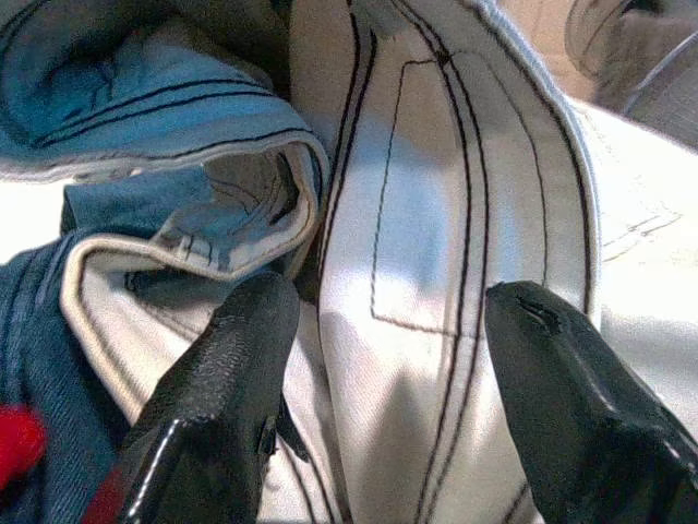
(1) The spot at x=296, y=462 is how far from the camera? Reply in plain English.
Solution: Somewhere near 0.115 m.
(2) How far is the spot at x=322, y=212 from where the picture was taken? Reply in plain English.
Solution: Looks like 0.133 m.
(3) The spot at x=521, y=350 closer than the spot at x=347, y=450? Reply YES or NO.
Solution: YES
